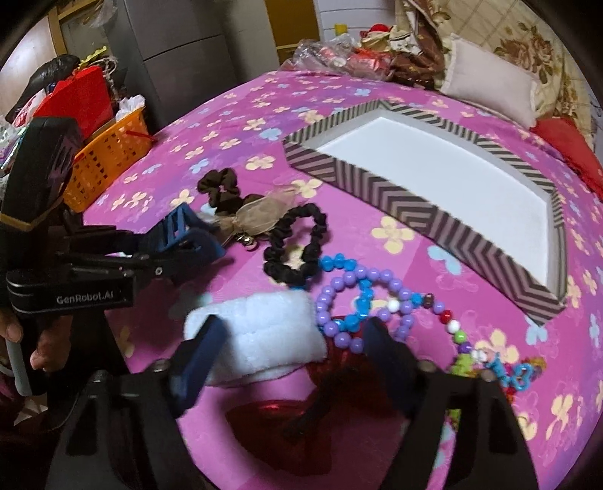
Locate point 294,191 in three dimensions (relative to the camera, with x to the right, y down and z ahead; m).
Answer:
(0.003, -0.057, 0.192)

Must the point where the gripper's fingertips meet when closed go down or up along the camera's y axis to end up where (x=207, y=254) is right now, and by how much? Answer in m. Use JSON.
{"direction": "up", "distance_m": 0.039}

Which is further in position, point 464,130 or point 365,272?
point 464,130

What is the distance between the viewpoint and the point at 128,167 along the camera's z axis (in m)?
0.425

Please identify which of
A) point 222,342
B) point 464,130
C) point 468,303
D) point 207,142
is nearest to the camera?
point 222,342

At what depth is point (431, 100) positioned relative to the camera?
40.3cm

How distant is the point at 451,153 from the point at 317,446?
364mm

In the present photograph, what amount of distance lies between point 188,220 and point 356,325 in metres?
0.139

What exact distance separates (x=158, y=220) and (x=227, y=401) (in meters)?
0.234

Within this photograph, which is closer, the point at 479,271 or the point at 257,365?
the point at 257,365

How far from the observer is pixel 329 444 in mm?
99

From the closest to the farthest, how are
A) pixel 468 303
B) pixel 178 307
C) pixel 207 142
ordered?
pixel 468 303 < pixel 178 307 < pixel 207 142

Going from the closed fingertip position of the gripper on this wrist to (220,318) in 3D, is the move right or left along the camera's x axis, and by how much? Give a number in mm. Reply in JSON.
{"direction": "left", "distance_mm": 37}

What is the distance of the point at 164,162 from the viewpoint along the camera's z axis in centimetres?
37.5

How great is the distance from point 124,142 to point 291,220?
19.59 inches

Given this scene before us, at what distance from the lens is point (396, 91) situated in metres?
0.459

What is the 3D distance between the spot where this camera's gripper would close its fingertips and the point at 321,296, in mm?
29

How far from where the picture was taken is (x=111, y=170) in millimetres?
391

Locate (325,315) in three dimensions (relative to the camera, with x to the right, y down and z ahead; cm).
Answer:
(2.0, 3.3, 13.1)

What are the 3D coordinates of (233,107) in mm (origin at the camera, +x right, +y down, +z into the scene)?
(-156, -413, 521)

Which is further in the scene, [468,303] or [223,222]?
[223,222]

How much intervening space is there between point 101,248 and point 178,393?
15.5 centimetres

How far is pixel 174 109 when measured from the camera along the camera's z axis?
0.952 meters

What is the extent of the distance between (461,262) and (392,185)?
0.088 meters

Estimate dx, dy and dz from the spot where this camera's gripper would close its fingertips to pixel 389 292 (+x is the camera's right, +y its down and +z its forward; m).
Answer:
(0.070, -0.011, 0.026)

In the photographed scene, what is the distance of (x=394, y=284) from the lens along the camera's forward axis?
5.57 inches

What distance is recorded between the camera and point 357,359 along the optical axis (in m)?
0.117
